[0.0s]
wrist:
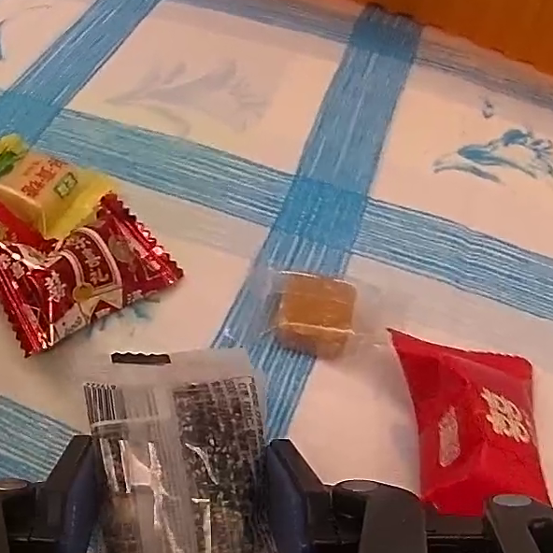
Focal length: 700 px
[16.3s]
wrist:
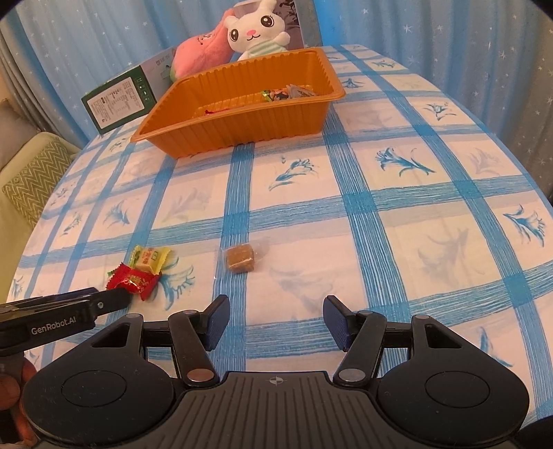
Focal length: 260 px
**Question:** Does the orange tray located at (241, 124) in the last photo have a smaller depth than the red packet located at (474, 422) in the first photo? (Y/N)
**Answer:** N

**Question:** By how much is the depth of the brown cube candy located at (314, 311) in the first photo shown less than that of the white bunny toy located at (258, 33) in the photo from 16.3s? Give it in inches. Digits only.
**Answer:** 7.8

